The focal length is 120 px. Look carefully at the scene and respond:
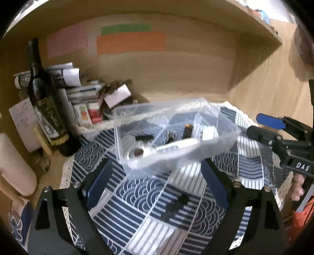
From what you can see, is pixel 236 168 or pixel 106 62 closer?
pixel 236 168

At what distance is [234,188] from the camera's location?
0.205 ft

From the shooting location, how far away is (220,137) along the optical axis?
0.208 meters

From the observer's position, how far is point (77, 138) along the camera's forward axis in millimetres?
271

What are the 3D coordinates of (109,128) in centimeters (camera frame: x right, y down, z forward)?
(-12.5, 0.3, 30.2)

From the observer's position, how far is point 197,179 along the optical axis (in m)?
0.213

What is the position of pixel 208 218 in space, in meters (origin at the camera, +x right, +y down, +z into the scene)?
(0.088, 0.157, 0.150)

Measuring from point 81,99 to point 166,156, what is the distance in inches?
8.95

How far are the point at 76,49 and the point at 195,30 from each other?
0.378 meters

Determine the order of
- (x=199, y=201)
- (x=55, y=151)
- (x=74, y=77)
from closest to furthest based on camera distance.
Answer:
(x=199, y=201)
(x=74, y=77)
(x=55, y=151)

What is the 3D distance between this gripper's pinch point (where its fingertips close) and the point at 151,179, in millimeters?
105

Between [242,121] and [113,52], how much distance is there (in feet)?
1.643

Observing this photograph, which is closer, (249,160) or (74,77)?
(74,77)

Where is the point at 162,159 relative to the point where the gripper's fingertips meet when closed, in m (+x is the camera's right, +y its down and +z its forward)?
(0.010, 0.018, 0.060)

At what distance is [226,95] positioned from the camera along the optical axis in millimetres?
475

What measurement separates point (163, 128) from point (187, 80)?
0.675 ft

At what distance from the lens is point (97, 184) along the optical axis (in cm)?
7.5

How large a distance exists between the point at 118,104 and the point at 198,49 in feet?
1.052

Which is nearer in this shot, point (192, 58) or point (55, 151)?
point (55, 151)

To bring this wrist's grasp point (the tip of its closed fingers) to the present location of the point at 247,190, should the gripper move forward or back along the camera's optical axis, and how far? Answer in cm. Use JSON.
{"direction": "back", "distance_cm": 7.4}

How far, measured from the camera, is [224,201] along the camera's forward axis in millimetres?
60

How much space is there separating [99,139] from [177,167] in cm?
19.8

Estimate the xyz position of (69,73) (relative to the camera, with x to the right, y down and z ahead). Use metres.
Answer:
(-0.189, -0.116, 0.189)

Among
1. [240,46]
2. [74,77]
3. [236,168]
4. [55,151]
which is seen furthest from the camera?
[240,46]

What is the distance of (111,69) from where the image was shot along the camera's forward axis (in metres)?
0.318

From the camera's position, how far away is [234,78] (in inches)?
16.21

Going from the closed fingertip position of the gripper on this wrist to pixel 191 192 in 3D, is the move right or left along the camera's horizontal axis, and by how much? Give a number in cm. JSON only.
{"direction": "right", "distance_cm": 6.5}
